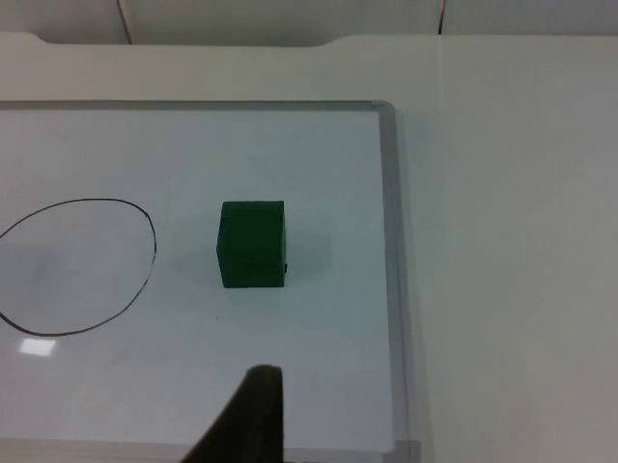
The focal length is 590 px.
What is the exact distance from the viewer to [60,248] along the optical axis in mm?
510

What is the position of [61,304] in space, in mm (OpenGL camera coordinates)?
(-196, -45, -471)

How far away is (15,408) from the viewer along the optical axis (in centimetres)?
41.4

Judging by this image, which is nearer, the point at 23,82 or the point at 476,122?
the point at 476,122

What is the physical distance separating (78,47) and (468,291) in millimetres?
565

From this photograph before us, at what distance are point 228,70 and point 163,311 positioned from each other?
1.124 feet

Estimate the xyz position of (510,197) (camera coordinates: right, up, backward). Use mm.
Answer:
(183, 46, -535)

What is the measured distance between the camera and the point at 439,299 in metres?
0.464

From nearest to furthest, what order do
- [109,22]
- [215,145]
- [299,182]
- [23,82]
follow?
1. [299,182]
2. [215,145]
3. [23,82]
4. [109,22]

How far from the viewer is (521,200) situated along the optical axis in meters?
0.532

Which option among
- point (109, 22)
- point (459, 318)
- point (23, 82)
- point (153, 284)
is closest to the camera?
point (459, 318)

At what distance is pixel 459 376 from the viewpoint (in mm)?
420

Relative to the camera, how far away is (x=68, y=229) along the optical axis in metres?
0.525

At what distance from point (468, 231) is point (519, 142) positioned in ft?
0.446

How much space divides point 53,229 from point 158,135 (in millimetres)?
148

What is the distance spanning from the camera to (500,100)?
631 millimetres

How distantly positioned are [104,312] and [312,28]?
460 millimetres

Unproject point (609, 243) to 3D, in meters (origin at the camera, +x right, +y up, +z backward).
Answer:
(0.252, 0.004, -0.496)

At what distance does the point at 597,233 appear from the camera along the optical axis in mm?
503

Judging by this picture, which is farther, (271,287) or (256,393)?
(271,287)

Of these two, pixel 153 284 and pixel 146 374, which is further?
pixel 153 284

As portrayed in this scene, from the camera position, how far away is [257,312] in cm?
45.8

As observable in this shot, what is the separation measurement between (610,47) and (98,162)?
587 mm
